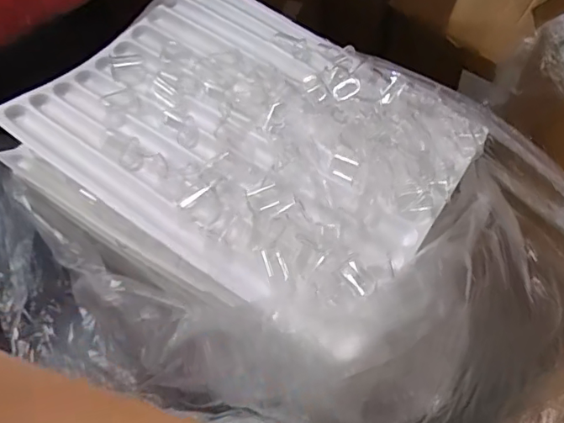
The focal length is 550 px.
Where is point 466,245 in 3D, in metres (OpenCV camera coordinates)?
(0.169, 0.031, 0.489)

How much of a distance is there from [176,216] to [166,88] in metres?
0.151

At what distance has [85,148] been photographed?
520mm

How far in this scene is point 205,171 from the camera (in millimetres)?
516

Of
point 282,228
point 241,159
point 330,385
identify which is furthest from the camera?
point 241,159

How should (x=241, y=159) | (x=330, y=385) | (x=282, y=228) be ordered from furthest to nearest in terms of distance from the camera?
(x=241, y=159) > (x=282, y=228) > (x=330, y=385)

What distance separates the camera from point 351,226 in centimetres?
48.0

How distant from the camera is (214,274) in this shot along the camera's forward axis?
46.7cm

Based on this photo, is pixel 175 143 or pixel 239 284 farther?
pixel 175 143

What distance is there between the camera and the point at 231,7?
2.084ft

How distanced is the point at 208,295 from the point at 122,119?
20.0 cm

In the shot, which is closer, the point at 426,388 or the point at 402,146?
the point at 426,388

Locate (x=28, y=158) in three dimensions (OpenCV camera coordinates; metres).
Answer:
(-0.251, -0.054, 0.565)

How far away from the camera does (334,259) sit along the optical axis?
18.61 inches

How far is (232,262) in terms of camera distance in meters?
0.472

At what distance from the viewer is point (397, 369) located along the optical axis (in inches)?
16.76

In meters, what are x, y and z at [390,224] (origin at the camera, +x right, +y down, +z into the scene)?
(0.099, 0.012, 0.491)

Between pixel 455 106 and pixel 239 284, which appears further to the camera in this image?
pixel 455 106

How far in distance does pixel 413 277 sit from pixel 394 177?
4.03 inches

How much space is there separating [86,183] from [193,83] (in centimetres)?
15.0

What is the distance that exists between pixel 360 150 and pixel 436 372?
207 mm

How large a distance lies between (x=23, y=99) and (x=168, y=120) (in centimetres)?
13.5

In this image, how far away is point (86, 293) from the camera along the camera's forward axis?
560 mm
